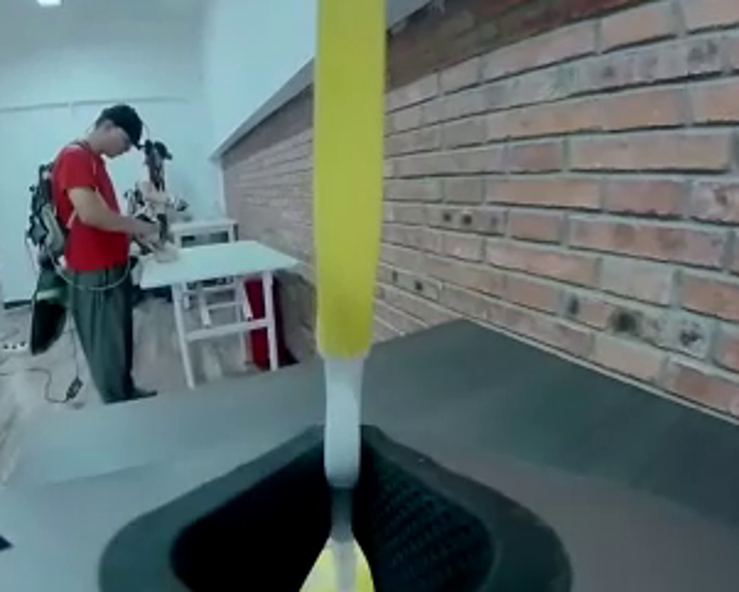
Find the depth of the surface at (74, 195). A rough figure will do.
1.1 m.
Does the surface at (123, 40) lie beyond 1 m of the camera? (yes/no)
Yes.
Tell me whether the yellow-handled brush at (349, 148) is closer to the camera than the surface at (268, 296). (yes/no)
Yes.
